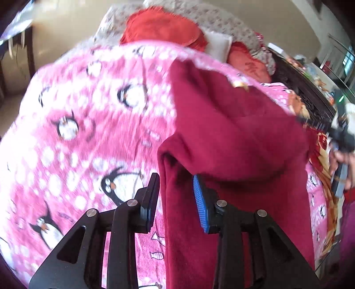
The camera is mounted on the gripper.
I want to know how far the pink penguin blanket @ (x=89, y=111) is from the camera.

16.8 centimeters

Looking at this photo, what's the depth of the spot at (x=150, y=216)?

7.4 centimeters

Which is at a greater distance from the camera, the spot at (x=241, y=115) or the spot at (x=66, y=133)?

the spot at (x=241, y=115)

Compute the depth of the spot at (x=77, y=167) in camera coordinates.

12.6 centimeters

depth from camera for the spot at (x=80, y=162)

13.0 centimeters

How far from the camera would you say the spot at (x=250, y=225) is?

6.3 centimeters

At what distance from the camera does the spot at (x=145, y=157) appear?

16.9 centimeters

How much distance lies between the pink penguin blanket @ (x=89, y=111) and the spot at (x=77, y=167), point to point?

8.7 centimeters

